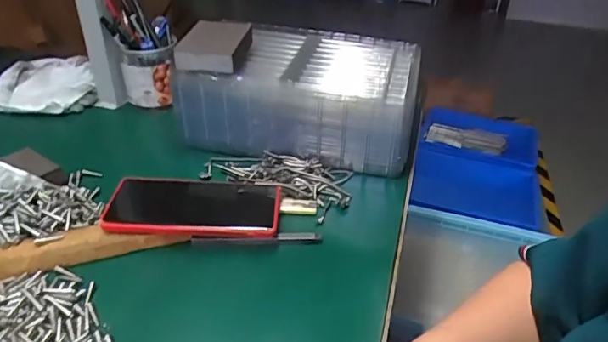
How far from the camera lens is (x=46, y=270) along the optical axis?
1.377 feet

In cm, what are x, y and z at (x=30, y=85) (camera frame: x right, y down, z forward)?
(-37.7, -11.8, 65.9)

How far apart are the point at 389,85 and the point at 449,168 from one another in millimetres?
1049

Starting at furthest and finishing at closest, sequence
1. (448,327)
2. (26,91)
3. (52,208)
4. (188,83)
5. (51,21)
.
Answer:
(51,21), (26,91), (188,83), (52,208), (448,327)

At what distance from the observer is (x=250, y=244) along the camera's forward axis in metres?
0.457

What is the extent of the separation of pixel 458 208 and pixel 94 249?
1.181m

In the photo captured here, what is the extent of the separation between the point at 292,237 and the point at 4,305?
24.4 centimetres

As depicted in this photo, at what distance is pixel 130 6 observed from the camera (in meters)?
0.622

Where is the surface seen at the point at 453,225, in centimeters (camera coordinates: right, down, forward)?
(28.3, 10.4, 90.8)

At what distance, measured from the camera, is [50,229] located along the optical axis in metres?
0.439

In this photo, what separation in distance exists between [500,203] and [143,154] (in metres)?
1.189

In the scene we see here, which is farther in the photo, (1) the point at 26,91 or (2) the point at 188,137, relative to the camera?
(1) the point at 26,91

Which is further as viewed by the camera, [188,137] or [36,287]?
[188,137]

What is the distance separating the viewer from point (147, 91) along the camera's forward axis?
639mm

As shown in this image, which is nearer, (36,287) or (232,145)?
(36,287)

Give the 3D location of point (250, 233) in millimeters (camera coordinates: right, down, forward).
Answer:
(-49, 58, 443)

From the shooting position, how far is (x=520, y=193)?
1529mm

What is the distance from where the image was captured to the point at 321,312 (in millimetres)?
481

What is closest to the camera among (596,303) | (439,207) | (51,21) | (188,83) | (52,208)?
(596,303)

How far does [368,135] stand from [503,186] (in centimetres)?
113.1

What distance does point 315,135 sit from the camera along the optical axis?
1.799 feet

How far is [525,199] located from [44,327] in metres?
1.481

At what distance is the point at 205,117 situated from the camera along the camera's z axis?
0.549 m
